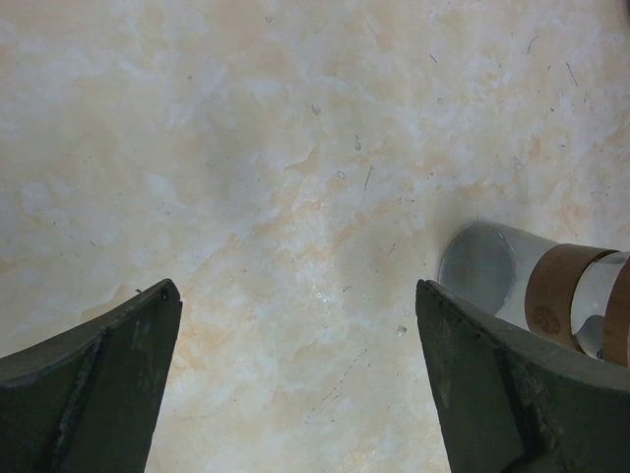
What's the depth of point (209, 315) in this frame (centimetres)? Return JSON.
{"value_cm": 26.7}
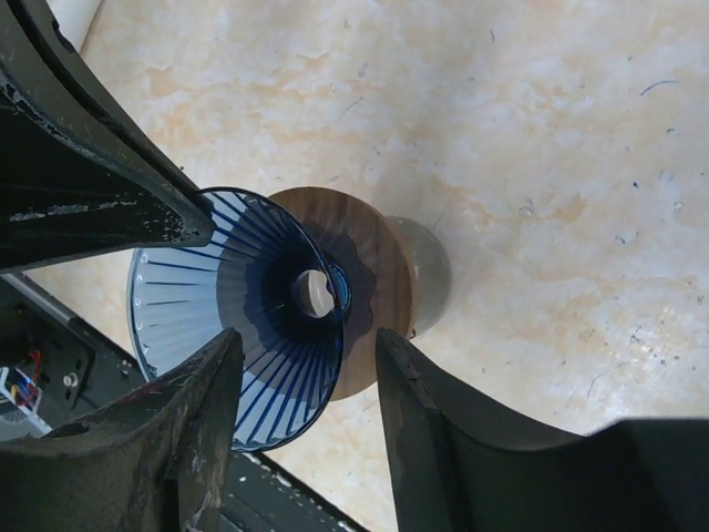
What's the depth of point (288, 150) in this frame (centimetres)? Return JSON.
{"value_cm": 37.8}
